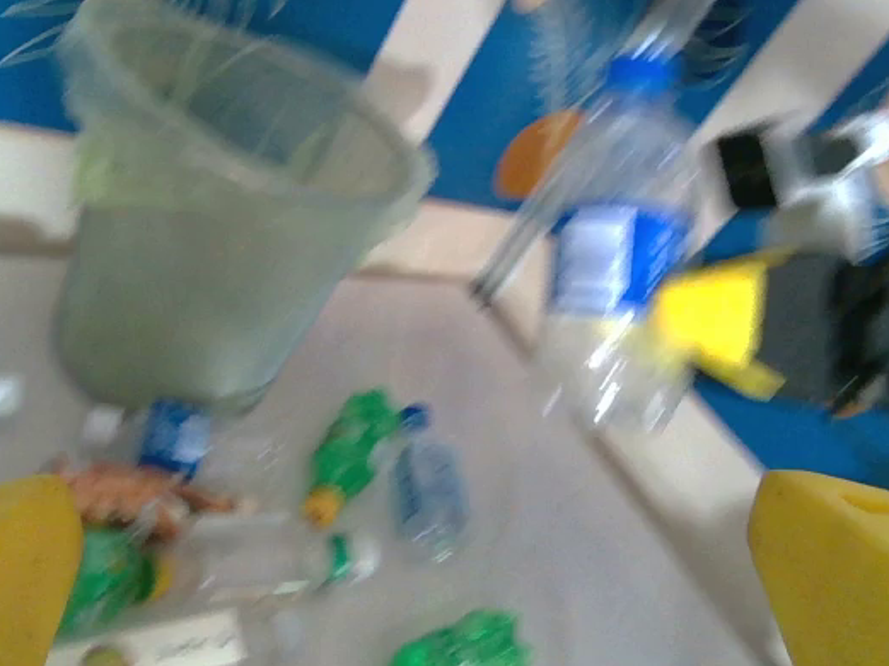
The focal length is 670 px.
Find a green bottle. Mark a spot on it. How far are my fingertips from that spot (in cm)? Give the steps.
Where the fingertips would meet: at (413, 508), depth: about 9.4 cm
Green bottle: at (342, 465), depth: about 59.2 cm
Ahead = object depth - fingertip depth = 59.2 - 9.4 = 49.8 cm
Right of the fingertips: about -5.4 cm
Down from the fingertips: about 14.8 cm
Total distance = sqrt(ahead^2 + right^2 + down^2) = sqrt(49.8^2 + (-5.4)^2 + 14.8^2) = 52.2 cm
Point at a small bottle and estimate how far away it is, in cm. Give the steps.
Position in the image: (429, 489)
Edge pixels: (393, 483), (463, 483)
Size in the image = 463 - 393 = 70 px
True size: about 6.6 cm
Distance from the camera = focal length * true size / size in the image = 670 * 6.6 / 70 = 63.2 cm
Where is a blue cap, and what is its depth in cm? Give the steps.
Position in the image: (633, 72)
Edge pixels: (607, 70), (673, 78)
Size in the image = sqrt((673 - 607)^2 + (78 - 70)^2) = 66 px
True size: about 2.7 cm
Distance from the camera = focal length * true size / size in the image = 670 * 2.7 / 66 = 27.4 cm
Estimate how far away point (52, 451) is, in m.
0.525
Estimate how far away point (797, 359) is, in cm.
24.8
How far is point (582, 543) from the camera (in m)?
0.738
